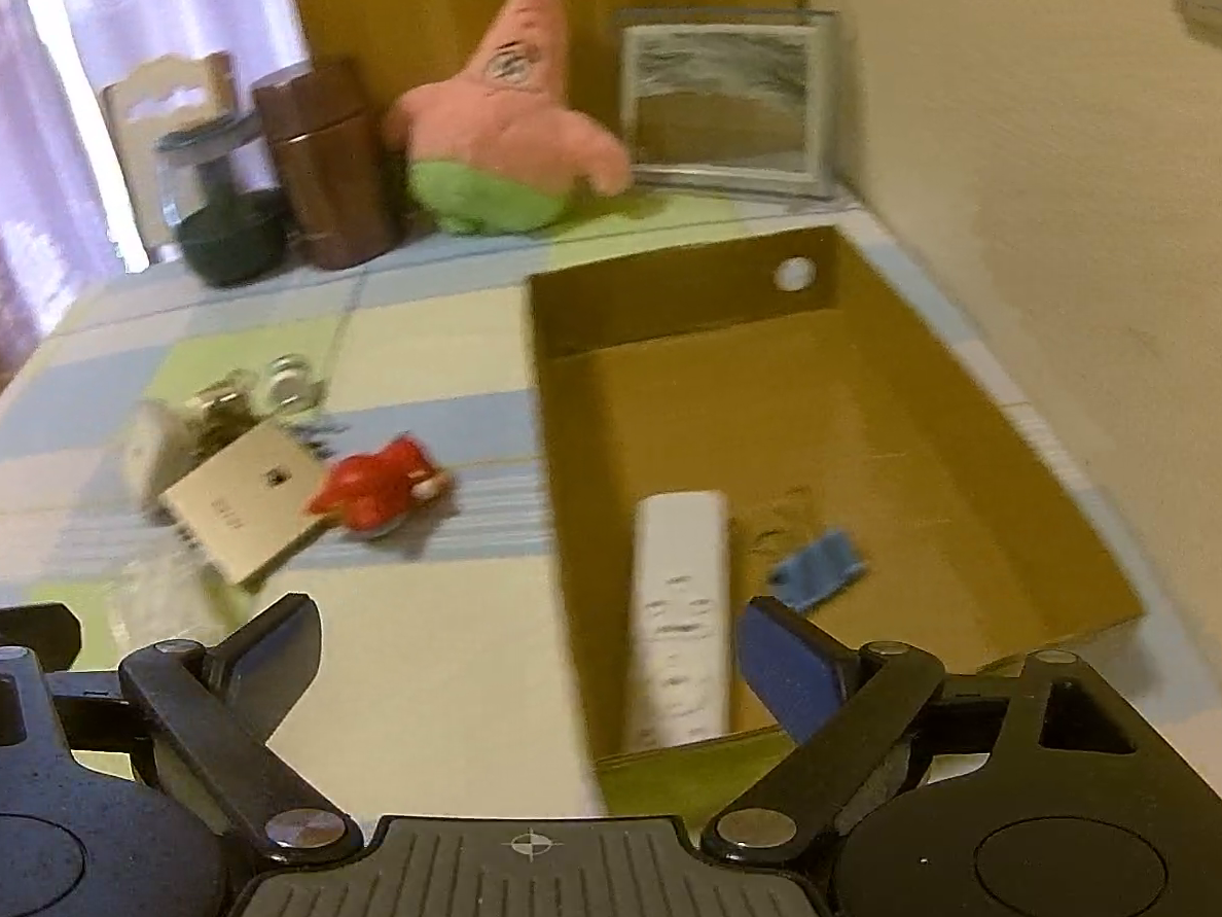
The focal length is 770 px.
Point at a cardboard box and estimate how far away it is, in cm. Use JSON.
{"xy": [815, 403], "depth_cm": 43.2}
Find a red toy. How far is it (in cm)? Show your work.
Position in the image: (380, 488)
Endpoints: (354, 455), (400, 522)
Size in pixels = sqrt((400 - 354)^2 + (522 - 455)^2) = 81 px
Real size: about 4.3 cm
Distance from the camera = focal length * real size / size in pixels = 770 * 4.3 / 81 = 40.9 cm
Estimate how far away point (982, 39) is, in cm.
37.0
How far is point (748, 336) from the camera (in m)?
0.496
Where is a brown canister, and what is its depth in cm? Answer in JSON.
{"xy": [317, 111], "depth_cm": 63.5}
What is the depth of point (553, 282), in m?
0.484
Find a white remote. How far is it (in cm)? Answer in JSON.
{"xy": [677, 618], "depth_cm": 31.2}
